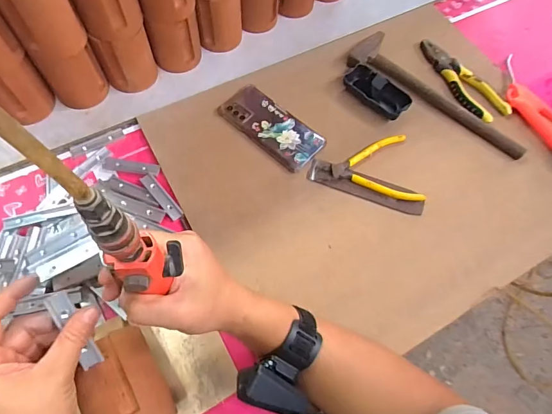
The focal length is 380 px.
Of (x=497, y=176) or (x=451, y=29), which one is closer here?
(x=497, y=176)

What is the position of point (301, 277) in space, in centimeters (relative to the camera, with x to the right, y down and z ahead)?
(3.3, 9.2, 49.2)

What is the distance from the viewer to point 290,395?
1.184ft

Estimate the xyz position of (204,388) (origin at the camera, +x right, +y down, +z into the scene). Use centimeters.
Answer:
(-8.2, 20.8, 43.2)

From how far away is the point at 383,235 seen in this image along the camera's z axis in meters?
0.516

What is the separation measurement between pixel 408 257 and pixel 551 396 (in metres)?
0.863

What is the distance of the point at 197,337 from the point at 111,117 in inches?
14.03

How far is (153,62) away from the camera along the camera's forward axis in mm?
590

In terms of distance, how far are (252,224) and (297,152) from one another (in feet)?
0.412

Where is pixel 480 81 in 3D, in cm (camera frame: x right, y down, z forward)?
(32.7, -20.0, 60.5)

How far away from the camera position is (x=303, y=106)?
1.979ft

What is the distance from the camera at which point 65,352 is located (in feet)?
1.020

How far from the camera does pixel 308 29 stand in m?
0.666

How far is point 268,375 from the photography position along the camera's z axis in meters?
0.355

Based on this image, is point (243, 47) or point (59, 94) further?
point (243, 47)

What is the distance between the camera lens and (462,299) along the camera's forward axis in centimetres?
48.3

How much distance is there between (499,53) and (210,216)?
1.907 ft

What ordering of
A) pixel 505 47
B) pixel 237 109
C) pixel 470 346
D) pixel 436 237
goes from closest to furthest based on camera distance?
1. pixel 436 237
2. pixel 237 109
3. pixel 505 47
4. pixel 470 346

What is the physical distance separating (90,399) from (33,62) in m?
0.432

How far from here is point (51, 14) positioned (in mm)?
449

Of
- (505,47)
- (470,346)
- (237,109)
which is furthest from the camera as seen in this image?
(470,346)

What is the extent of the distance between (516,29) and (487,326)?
79.7 centimetres

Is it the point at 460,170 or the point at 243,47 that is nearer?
the point at 460,170
